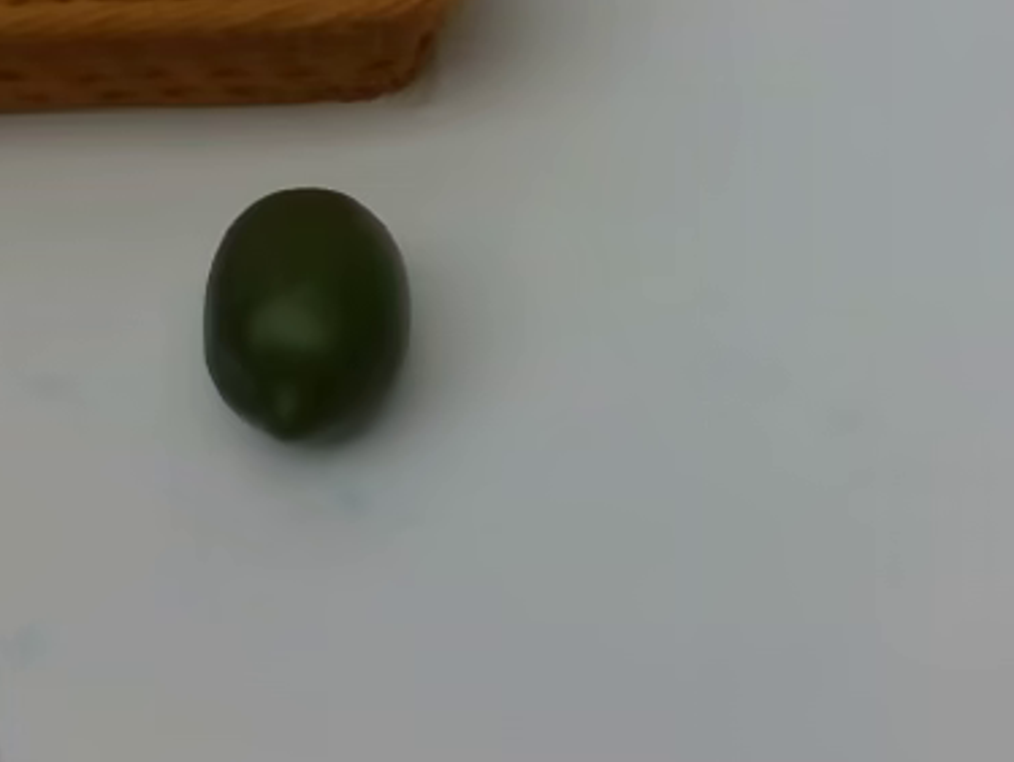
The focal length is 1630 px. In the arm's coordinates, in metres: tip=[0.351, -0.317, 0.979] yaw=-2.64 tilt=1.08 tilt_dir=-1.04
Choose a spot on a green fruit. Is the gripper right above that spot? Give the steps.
Green fruit: pixel (305, 307)
Spot straight below the gripper: below the image
Error right in the image: about -0.067 m
Error up in the image: about 0.200 m
Image right, in the arm's axes = (cos(yaw), sin(yaw)) = (cos(-2.64), sin(-2.64)) = (-0.877, -0.481)
Image up, in the arm's axes = (-sin(yaw), cos(yaw)) = (0.481, -0.877)
Move = error right * image right + error up * image up = -0.067 * (-0.877, -0.481) + 0.200 * (0.481, -0.877) = (0.155, -0.143) m
New position = tip + move = (0.351, -0.317) + (0.155, -0.143) = (0.506, -0.460) m
Distance to move = sqrt(0.155^2 + (-0.143)^2) = 0.211 m
Lined up (within 0.02 m)? 0.211 >= 0.02, so no
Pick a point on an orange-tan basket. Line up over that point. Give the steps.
Orange-tan basket: pixel (69, 47)
Spot straight below the gripper: below the image
Error right in the image: about -0.148 m
Error up in the image: about 0.314 m
Image right, in the arm's axes = (cos(yaw), sin(yaw)) = (cos(-2.64), sin(-2.64)) = (-0.877, -0.481)
Image up, in the arm's axes = (-sin(yaw), cos(yaw)) = (0.481, -0.877)
Move = error right * image right + error up * image up = -0.148 * (-0.877, -0.481) + 0.314 * (0.481, -0.877) = (0.281, -0.204) m
New position = tip + move = (0.351, -0.317) + (0.281, -0.204) = (0.632, -0.521) m
Distance to move = sqrt(0.281^2 + (-0.204)^2) = 0.347 m
Lined up before moving (within 0.02 m)? 0.347 >= 0.02, so no
